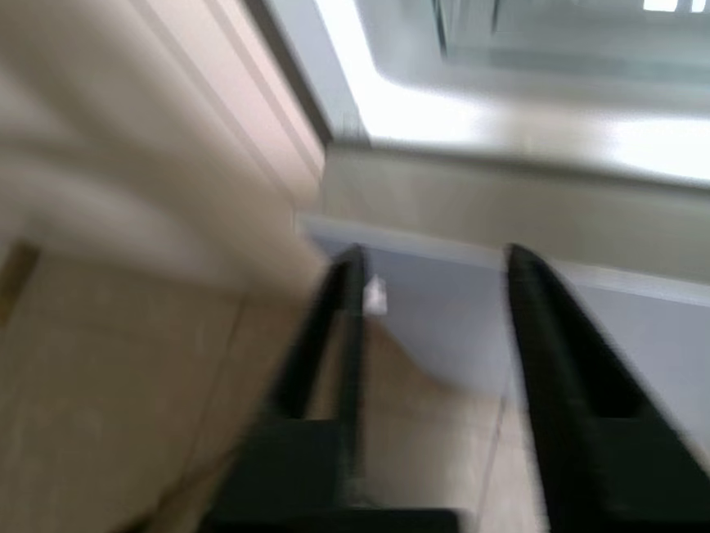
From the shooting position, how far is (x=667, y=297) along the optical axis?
11.13 inches

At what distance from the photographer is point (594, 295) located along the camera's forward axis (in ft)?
0.980

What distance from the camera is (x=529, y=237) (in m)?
0.311

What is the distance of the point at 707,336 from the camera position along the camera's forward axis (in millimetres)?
328

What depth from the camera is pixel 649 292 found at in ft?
0.928

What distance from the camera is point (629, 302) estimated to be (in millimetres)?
299

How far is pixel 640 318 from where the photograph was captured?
0.321 meters

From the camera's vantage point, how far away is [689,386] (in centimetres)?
46.3

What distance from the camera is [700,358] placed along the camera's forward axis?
1.224 ft
